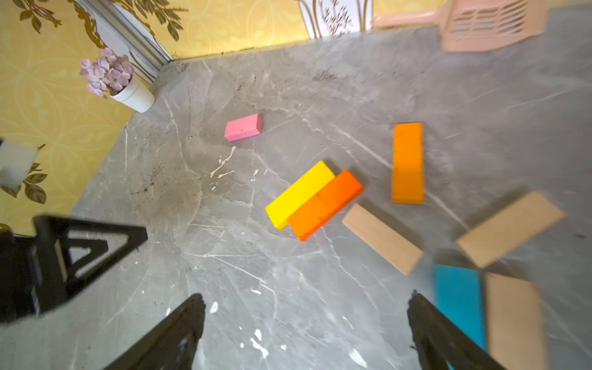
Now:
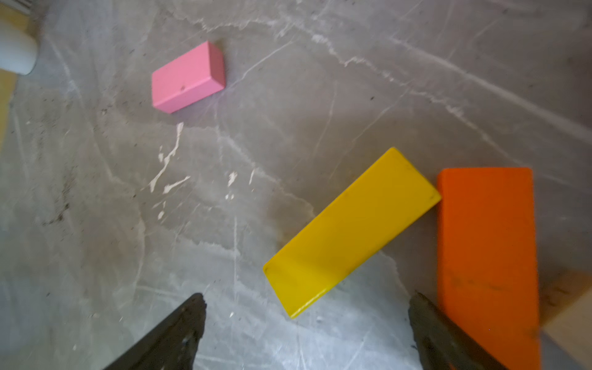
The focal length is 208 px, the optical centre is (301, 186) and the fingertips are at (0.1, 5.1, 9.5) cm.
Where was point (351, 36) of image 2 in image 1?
[317, 121]
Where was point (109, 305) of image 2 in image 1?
[169, 235]
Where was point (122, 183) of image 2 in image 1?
[193, 172]
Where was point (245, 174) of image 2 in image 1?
[262, 170]
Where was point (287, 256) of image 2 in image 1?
[276, 203]
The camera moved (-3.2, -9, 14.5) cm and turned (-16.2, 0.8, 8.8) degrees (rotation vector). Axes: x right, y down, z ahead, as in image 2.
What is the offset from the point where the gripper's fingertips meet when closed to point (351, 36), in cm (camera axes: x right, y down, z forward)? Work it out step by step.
In image 1: (317, 121)
Lens distortion: small
Without the rotation = (317, 121) rotated by (16.2, -0.8, -8.8) degrees = (300, 47)
Parallax in x = 300 - 351 = -51 px
Pixels from centre = 300 - 301 = -1 px
Depth = (focal length × move right - pixels from centre × move ahead) / parallax = (208 × (-3.2) - (-1) × 14.5) / (-51) = (-665.6 - (-14.5)) / (-51) = -651.1 / (-51) = 12.8 cm
Right of the camera ≈ 3.1 cm
Down from the camera ≈ -8.6 cm
From the fingertips = (right, down, depth) - fingertips = (3.1, -8.6, 12.8) - (0.1, 5.1, 9.5) = (3.0, -13.7, 3.3) cm
Would the fingertips close on that exact spot? no
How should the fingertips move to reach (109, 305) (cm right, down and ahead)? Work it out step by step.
In image 1: (169, 235)
Lens distortion: small
Without the rotation = (169, 235) rotated by (16.2, -0.8, -8.8) degrees = (174, 195)
Parallax in y = 195 - 305 = -110 px
Pixels from centre = 195 - 186 = 9 px
Depth = (focal length × move down - pixels from centre × move ahead) / parallax = (208 × (-9) - 9 × 14.5) / (-110) = (-1872 - 130.5) / (-110) = -2002.5 / (-110) = 18.2 cm
Right of the camera ≈ -16.9 cm
Down from the camera ≈ 9.7 cm
From the fingertips = (right, down, depth) - fingertips = (-16.9, 9.7, 18.2) - (0.1, 5.1, 9.5) = (-17.0, 4.6, 8.7) cm
Would the fingertips close on that exact spot? no
